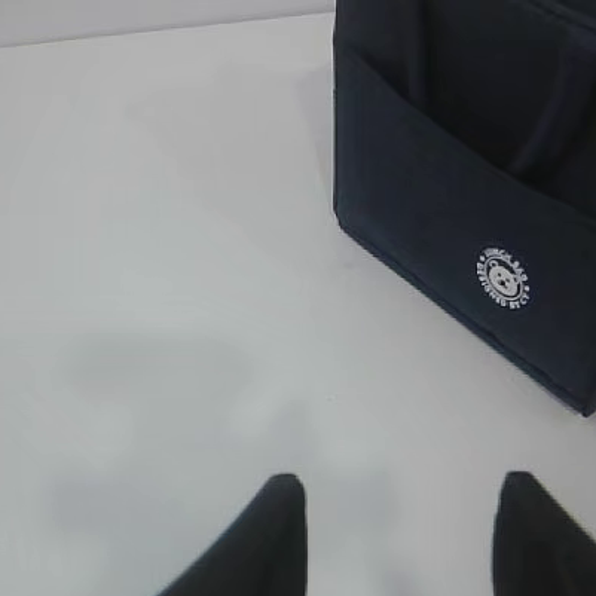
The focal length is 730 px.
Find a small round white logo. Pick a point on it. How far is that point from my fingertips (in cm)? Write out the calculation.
Where the fingertips would meet: pixel (402, 548), depth ≈ 12.0 cm
Small round white logo: pixel (504, 280), depth ≈ 37.2 cm
Forward = object depth - fingertip depth = 37.2 - 12.0 = 25.2 cm
Right of the fingertips ≈ 5.8 cm
Down from the fingertips ≈ -6.2 cm
Distance = sqrt(forward^2 + right^2 + down^2) = sqrt(25.2^2 + 5.8^2 + (-6.2)^2) = 26.6 cm
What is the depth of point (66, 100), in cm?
61.9
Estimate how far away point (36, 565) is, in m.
0.364
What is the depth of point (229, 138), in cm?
57.8
